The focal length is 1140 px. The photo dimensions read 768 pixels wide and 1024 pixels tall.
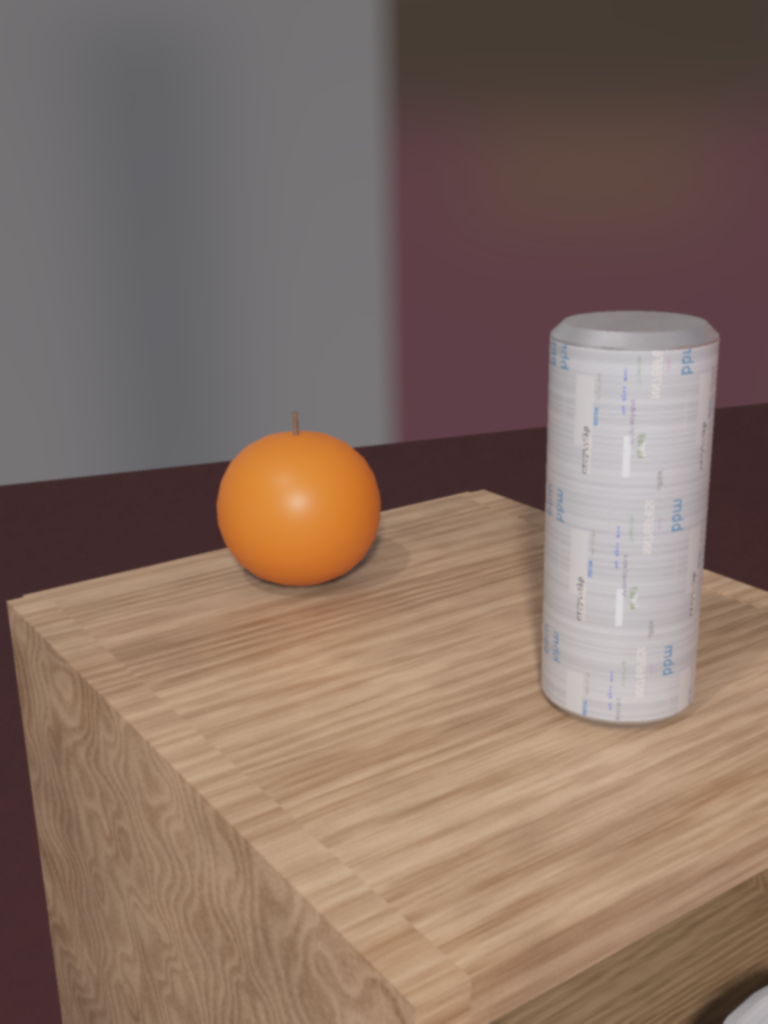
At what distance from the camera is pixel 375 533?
511 millimetres

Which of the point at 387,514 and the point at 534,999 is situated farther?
the point at 387,514

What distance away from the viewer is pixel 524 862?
1.035ft

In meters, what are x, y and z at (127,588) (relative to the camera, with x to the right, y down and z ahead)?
(-0.116, 0.035, 0.517)

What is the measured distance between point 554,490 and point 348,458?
14.2 centimetres

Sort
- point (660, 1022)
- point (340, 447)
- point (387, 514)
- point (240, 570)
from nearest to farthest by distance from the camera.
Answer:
point (660, 1022) < point (340, 447) < point (240, 570) < point (387, 514)

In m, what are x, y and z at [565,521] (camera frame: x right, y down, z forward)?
(0.059, 0.003, 0.371)

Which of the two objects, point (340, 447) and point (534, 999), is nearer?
point (534, 999)

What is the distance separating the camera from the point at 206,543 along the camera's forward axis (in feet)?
13.256

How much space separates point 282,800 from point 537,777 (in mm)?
80

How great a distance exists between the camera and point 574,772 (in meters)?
0.360

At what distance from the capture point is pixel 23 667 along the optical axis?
502 millimetres

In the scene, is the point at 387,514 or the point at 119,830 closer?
the point at 119,830

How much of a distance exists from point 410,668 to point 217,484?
4.364m

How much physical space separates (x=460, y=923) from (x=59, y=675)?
0.226 meters

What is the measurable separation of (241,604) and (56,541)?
376.7cm

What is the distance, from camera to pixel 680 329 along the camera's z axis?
348mm

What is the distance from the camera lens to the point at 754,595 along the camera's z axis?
493 mm

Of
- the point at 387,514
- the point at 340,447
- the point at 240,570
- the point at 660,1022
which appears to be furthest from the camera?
the point at 387,514

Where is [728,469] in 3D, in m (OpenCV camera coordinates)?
(1.449, -0.179, 4.795)

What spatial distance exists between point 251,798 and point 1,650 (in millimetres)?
3065

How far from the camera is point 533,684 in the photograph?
0.418 m

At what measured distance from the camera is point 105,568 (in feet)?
12.540
